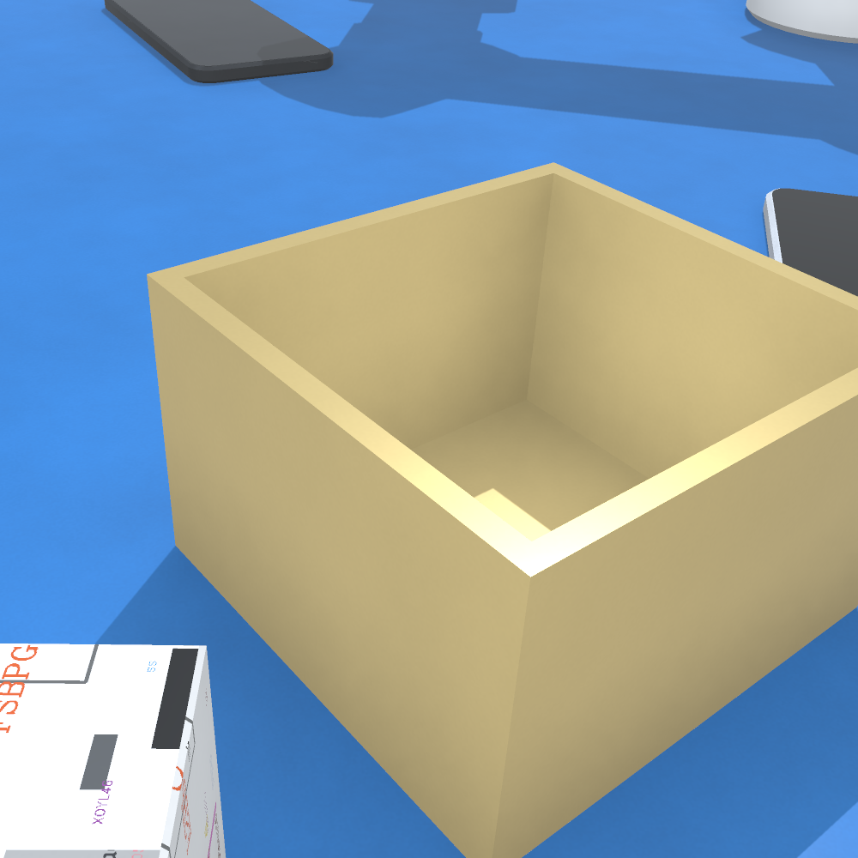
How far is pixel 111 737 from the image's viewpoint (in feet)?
0.430

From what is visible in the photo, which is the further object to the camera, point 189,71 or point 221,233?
point 189,71

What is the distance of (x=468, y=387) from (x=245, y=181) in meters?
0.189

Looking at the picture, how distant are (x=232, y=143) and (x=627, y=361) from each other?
10.16 inches

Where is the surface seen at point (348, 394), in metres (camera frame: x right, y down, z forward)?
(-0.019, -0.008, 0.257)

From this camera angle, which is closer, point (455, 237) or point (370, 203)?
point (455, 237)

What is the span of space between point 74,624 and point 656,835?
12.4cm

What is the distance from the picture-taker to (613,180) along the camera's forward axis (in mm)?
451

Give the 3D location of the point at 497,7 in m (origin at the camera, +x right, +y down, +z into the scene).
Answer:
(0.043, -0.263, 0.682)

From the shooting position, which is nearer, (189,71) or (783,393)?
(783,393)

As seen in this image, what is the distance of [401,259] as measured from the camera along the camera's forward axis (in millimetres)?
247

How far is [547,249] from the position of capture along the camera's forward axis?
10.91 inches

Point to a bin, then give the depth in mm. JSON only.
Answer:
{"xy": [544, 419], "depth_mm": 296}

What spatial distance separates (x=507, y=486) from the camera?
0.270m

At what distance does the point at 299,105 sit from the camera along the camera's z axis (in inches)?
20.06

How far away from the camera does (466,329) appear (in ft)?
0.896

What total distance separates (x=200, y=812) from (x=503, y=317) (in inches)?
6.52

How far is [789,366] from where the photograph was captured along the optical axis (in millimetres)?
231
